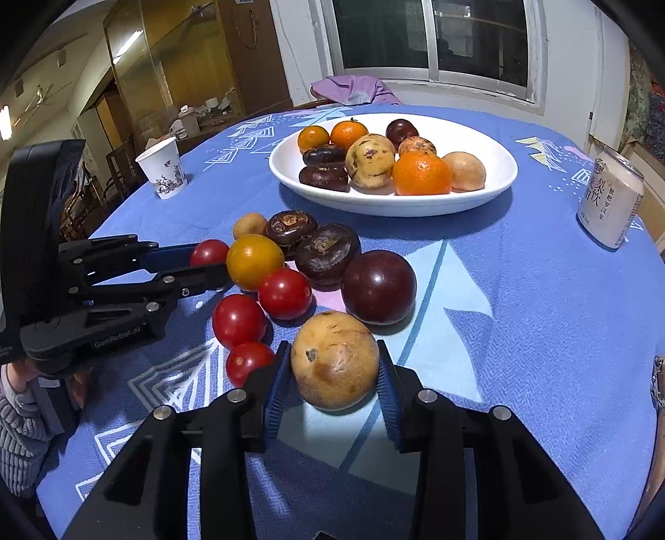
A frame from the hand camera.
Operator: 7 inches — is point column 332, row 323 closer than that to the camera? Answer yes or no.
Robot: Yes.
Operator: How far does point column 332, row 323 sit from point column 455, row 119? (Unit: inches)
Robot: 18.5 inches.
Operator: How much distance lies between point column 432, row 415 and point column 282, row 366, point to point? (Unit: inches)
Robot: 2.4 inches.
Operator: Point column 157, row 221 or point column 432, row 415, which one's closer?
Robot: Point column 432, row 415.
